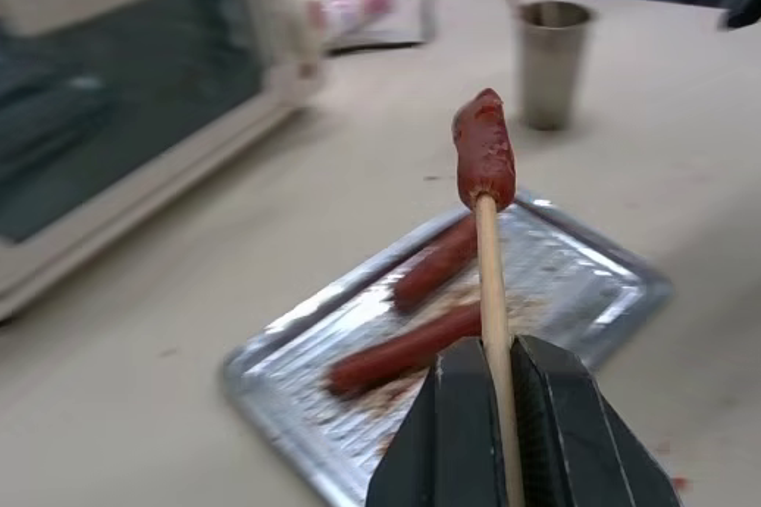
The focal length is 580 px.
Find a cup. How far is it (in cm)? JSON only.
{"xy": [554, 43], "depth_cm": 42.9}
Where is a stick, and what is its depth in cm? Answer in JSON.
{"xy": [495, 334], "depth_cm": 10.3}
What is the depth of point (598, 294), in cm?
33.2
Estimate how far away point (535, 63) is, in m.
0.447
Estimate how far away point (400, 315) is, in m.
0.326
